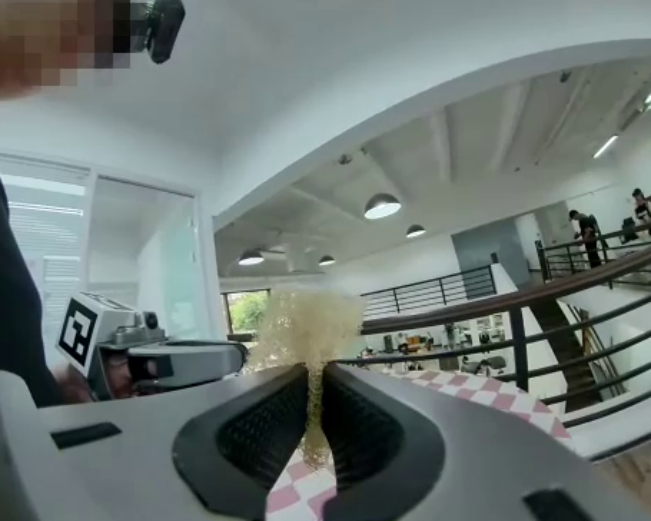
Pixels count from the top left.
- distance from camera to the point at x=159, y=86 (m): 1.44
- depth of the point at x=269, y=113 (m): 1.62
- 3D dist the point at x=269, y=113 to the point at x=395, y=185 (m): 3.72
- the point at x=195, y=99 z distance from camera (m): 1.74
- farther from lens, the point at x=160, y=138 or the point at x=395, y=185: point at x=395, y=185
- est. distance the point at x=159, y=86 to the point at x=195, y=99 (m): 0.41
